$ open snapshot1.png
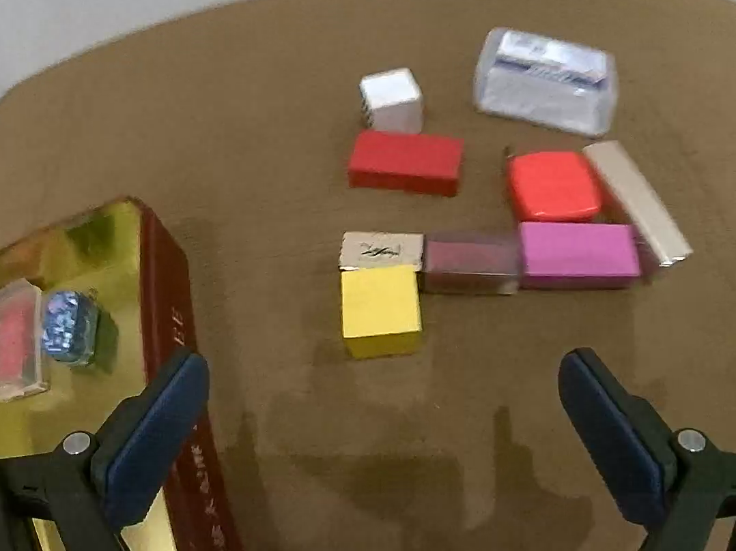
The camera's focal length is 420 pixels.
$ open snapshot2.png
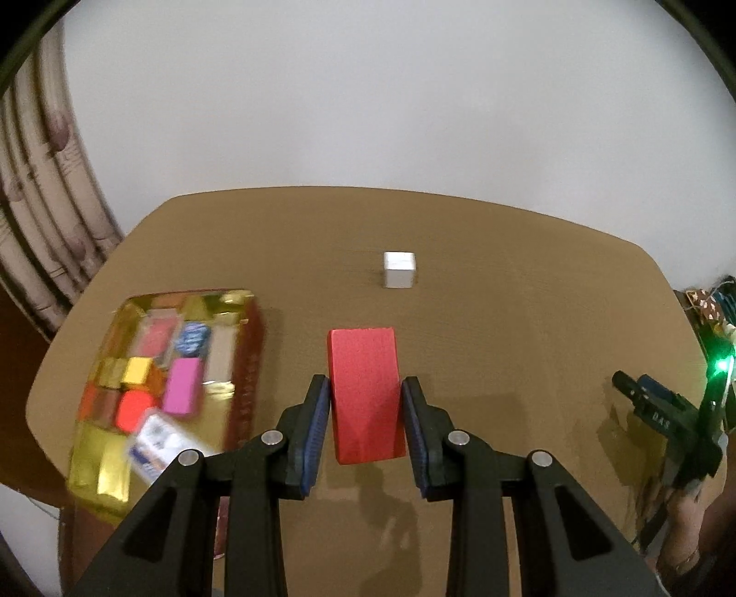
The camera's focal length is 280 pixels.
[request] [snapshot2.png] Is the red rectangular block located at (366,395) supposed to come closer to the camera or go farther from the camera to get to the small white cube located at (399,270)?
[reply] farther
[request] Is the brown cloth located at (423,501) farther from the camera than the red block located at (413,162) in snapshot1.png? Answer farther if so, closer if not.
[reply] closer
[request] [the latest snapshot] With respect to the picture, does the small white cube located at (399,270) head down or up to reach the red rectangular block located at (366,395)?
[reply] down
